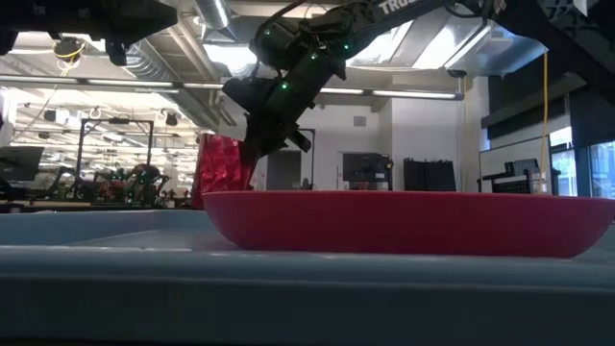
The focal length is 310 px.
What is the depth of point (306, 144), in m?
0.534
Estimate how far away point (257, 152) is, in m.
0.486
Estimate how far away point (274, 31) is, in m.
0.482
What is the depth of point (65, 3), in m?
0.357
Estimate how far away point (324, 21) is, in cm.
44.7
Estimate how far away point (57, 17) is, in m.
0.361
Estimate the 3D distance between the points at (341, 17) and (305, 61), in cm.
7.9
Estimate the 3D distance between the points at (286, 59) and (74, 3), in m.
0.268
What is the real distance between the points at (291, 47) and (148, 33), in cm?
19.9
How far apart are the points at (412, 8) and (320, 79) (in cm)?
16.4
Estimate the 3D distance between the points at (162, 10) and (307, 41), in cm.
20.5
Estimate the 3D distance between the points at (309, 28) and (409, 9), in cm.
14.5
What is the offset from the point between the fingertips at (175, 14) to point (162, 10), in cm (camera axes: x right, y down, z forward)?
-0.9, 0.3, -1.8
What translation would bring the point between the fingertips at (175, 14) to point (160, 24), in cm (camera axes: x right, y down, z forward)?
-1.8, 1.5, -0.3
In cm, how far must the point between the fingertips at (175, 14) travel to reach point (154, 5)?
2.9
